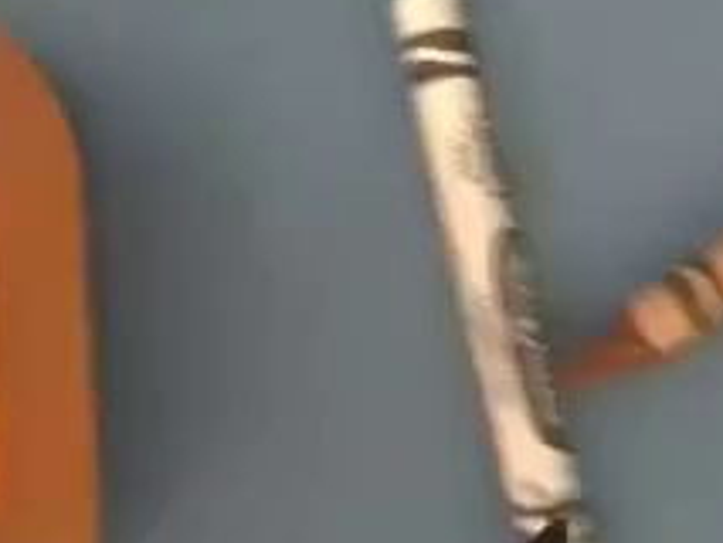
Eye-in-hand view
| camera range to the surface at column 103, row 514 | 15.8 cm |
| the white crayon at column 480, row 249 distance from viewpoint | 14.1 cm |
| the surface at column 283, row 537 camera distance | 15.1 cm |
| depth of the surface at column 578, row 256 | 14.2 cm |
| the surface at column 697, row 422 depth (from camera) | 13.7 cm |
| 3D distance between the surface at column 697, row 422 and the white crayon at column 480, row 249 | 3.6 cm |
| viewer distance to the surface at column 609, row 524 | 14.0 cm |
